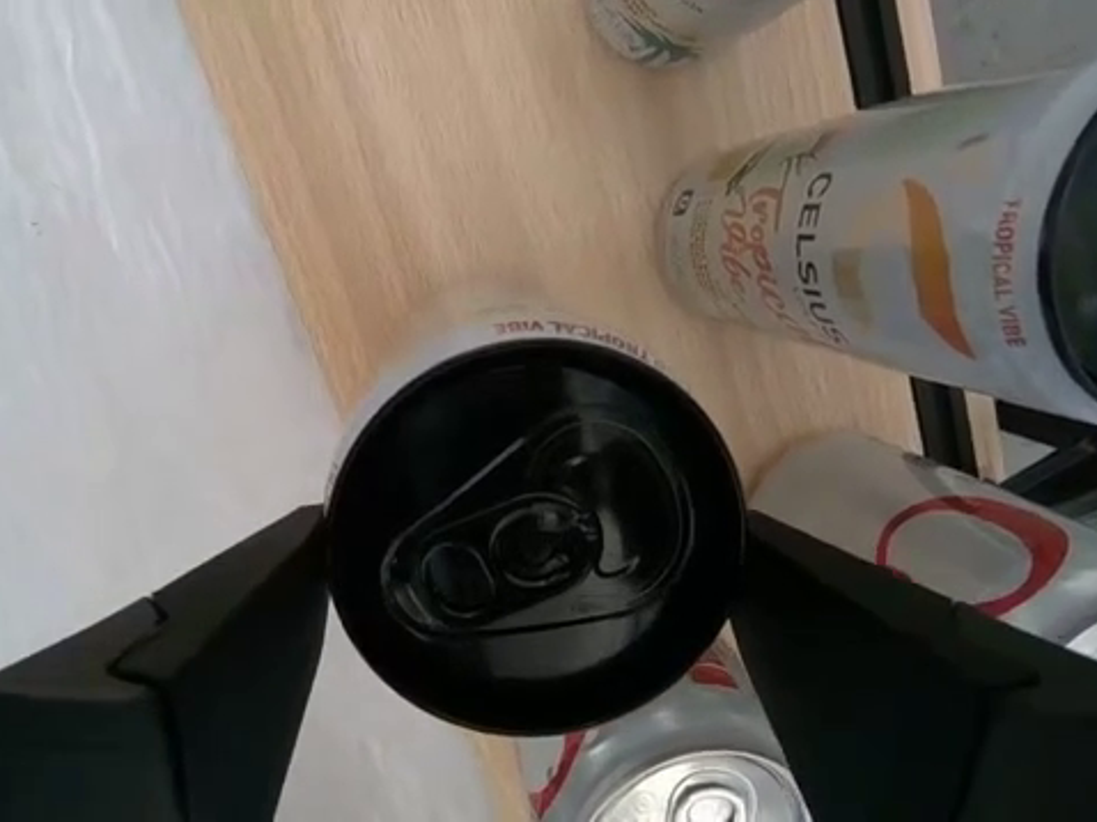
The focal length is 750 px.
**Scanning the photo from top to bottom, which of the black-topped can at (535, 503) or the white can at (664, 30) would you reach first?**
the white can

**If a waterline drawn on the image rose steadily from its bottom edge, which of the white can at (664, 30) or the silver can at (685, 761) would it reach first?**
the silver can

